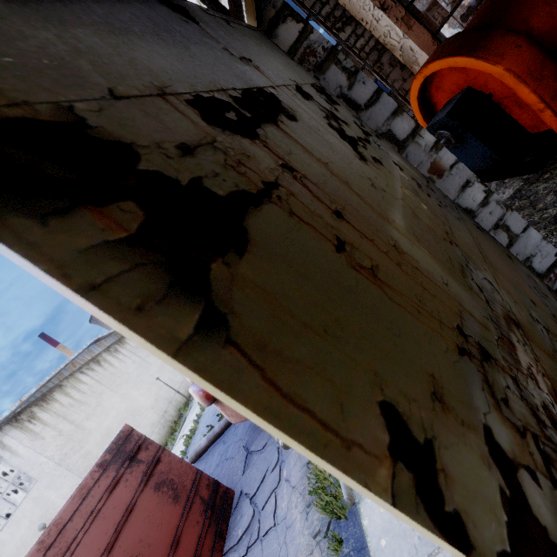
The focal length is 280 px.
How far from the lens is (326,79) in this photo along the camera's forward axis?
8.03 ft

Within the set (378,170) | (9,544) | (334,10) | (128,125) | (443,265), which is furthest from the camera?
(9,544)

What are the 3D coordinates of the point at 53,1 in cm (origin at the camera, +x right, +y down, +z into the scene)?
(-57, -70, 71)

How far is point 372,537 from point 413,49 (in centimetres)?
1032

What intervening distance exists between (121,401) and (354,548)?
20371 millimetres

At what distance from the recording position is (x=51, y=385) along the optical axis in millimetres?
17047

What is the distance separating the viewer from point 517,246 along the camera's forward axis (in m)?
2.74

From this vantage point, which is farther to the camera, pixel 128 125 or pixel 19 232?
pixel 128 125

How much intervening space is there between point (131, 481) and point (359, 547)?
452 centimetres

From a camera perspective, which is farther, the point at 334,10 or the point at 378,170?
the point at 334,10

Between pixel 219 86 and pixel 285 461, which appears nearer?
pixel 219 86

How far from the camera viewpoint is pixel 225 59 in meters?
1.25

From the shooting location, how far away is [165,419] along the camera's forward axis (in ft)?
66.7

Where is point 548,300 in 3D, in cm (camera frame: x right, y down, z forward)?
(218, 18, 224)

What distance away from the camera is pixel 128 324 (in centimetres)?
34

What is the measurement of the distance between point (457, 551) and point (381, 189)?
134cm

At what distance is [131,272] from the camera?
0.38 metres

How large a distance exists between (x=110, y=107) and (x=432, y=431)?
0.91 meters

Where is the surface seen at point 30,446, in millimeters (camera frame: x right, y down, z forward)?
(-12343, 8351, 13883)

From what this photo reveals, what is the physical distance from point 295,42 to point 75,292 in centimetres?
293

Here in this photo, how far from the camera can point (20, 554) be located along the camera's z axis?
15.1m

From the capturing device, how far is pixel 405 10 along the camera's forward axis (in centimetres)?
706

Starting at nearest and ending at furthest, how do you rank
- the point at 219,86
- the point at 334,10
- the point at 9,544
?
the point at 219,86
the point at 334,10
the point at 9,544
